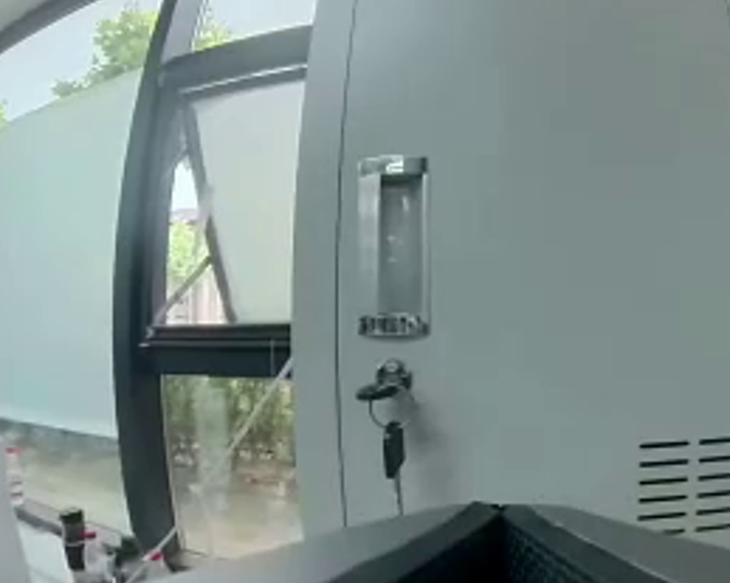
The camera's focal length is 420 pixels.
Where along the depth axis is the spot at (x=300, y=9), counting from the camera (meters)?
about 1.26 metres
If I'm looking through this camera, how far away is the spot at (x=111, y=404) (meters)?
about 1.38 metres
Find the depth of the spot at (x=658, y=570). (Unit: meters)
about 0.06 metres
Distance of the spot at (x=728, y=71) from the lens (meters)?
about 0.19 metres
Between the spot at (x=658, y=570) and the spot at (x=260, y=412), what's the distance (meters)?
about 1.24 metres
